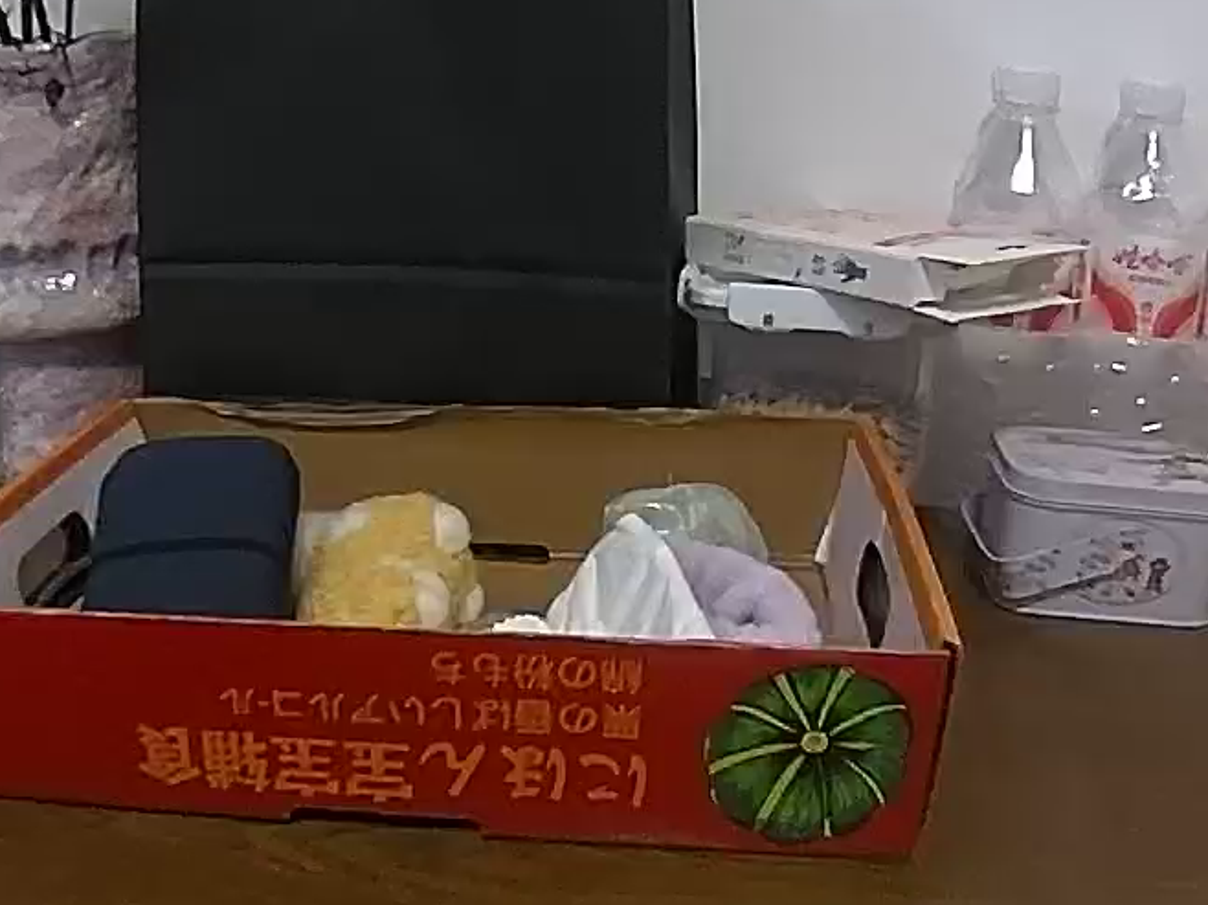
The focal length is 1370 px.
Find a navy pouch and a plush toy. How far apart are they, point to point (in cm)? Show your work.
Navy pouch: pixel (195, 536), depth ≈ 45.9 cm
Plush toy: pixel (397, 564), depth ≈ 46.6 cm
Gap across the image ≈ 6.9 cm
Depth gap = 46.6 − 45.9 = 0.7 cm
Straight-line distance = √(gap across the image² + depth gap²) = √(6.9² + 0.7²) = 6.9 cm
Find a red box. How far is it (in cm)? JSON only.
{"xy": [425, 729], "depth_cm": 39.4}
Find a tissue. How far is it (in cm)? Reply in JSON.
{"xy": [636, 582], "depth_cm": 43.5}
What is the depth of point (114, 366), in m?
0.667
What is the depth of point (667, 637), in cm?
37.1
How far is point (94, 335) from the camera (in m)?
0.649
